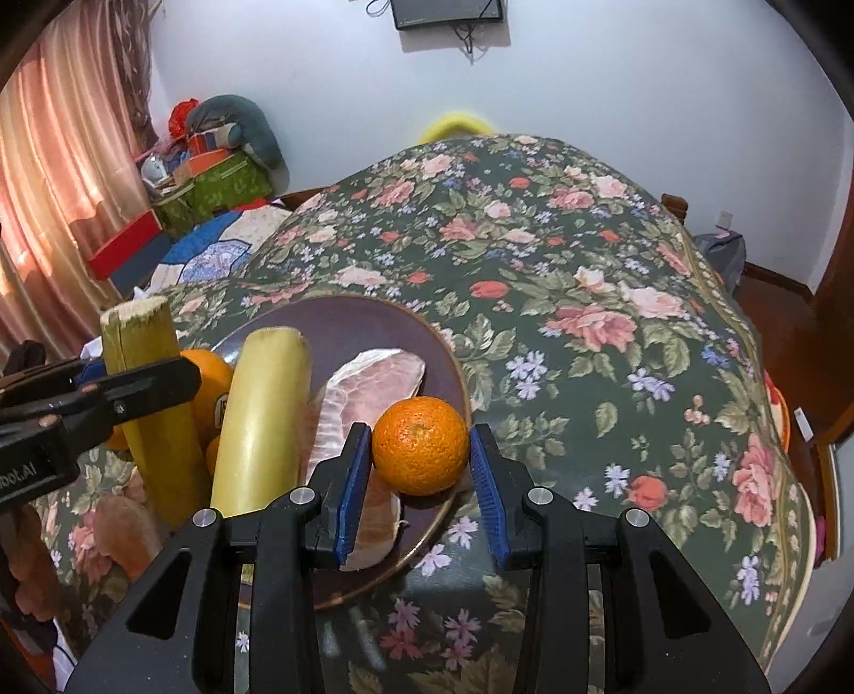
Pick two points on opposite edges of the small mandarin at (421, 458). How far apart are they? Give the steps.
Real size ≈ 3.7 cm
Endpoints: (421, 396), (421, 496)
Size in pixels = 496 - 396 = 100 px
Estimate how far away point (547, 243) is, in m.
0.306
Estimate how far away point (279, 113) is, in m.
1.150
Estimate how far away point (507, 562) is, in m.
0.062
